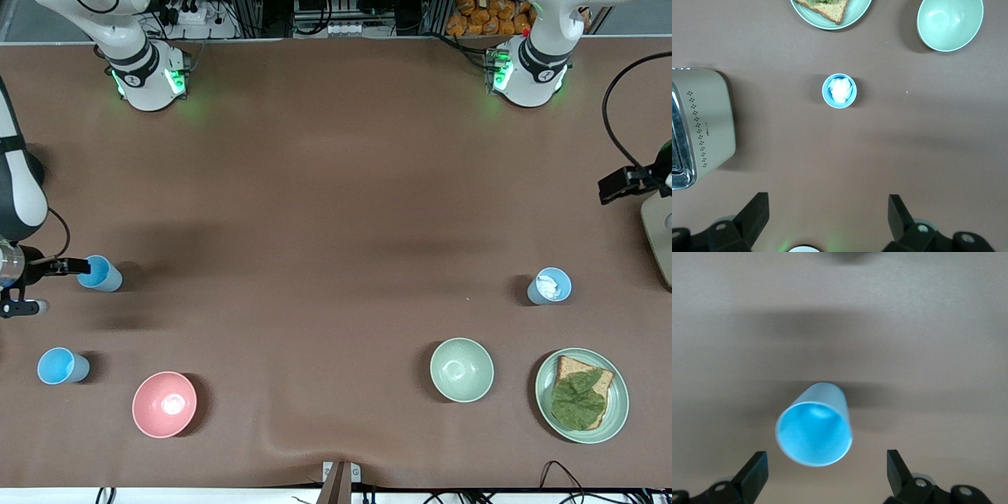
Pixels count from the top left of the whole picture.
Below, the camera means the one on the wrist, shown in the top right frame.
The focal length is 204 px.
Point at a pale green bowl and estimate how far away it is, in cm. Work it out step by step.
Pixel: (950, 23)
Edges: (916, 25), (980, 25)
Size in the image = 980 − 916 = 64 px
Real size ≈ 13.2 cm
Distance = focal length × real size ÷ size in the image = 204 × 13.2 ÷ 64 = 42.1 cm
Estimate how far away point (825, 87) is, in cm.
48.0
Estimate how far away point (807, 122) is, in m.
0.562
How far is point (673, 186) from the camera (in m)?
0.438
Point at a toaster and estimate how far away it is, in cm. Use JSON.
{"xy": [701, 126], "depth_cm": 43.2}
